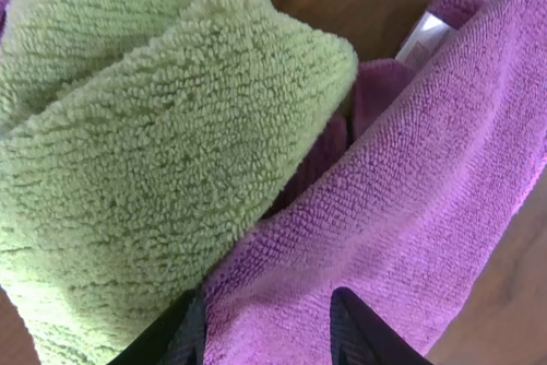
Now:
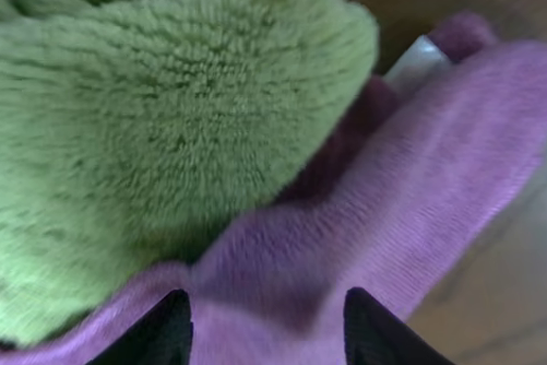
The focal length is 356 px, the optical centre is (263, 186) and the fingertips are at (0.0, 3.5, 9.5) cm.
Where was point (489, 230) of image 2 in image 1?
[534, 217]
